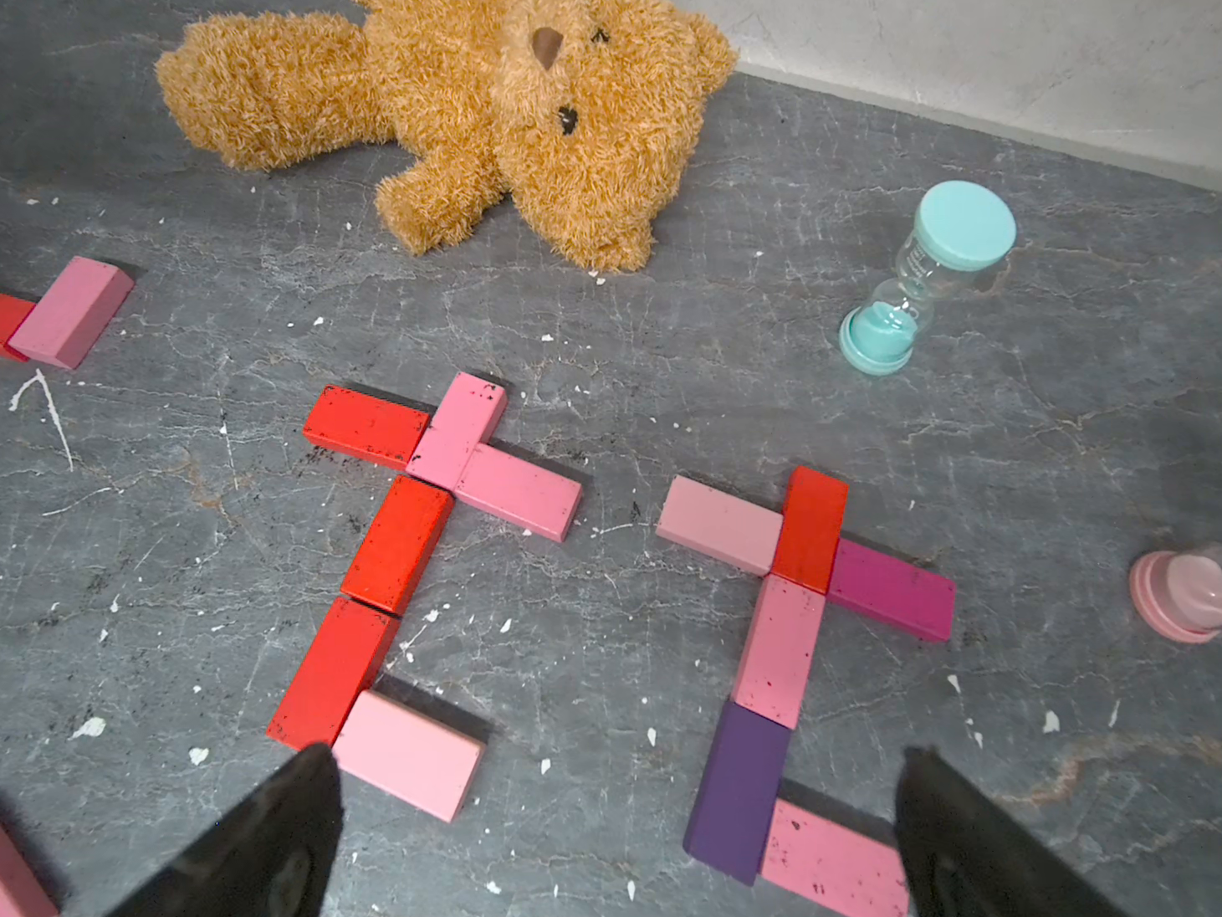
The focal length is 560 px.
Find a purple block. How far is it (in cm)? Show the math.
Position in the image: (738, 787)
Endpoints: (700, 781), (774, 803)
Span in pixels = sqrt((774 - 700)^2 + (803 - 781)^2) = 77 px
True span: about 3.3 cm
Depth = focal length * true span / span in pixels = 560 * 3.3 / 77 = 24.0 cm
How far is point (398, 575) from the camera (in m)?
0.27
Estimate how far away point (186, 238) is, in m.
0.36
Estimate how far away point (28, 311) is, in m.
0.32
